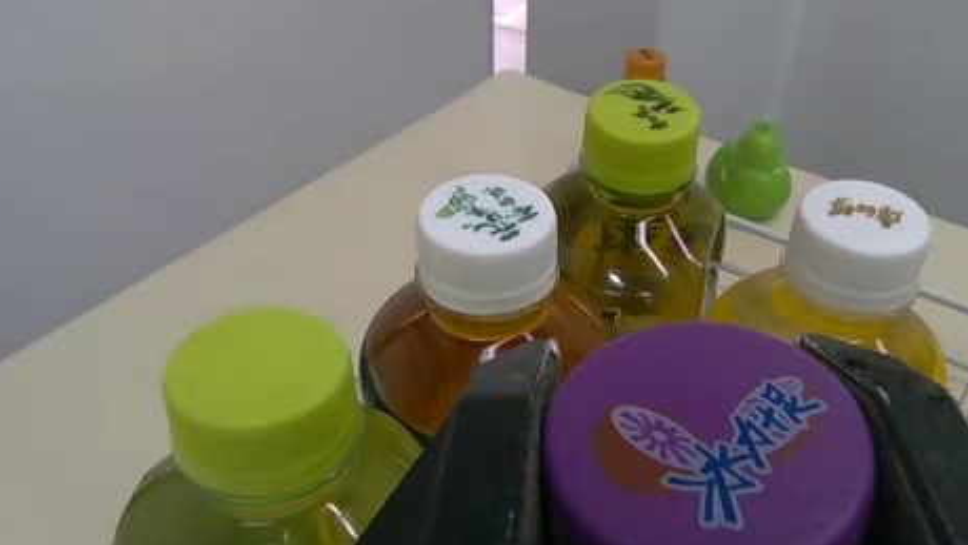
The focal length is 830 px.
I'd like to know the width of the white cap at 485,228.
2.9 centimeters
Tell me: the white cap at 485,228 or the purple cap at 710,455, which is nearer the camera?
the purple cap
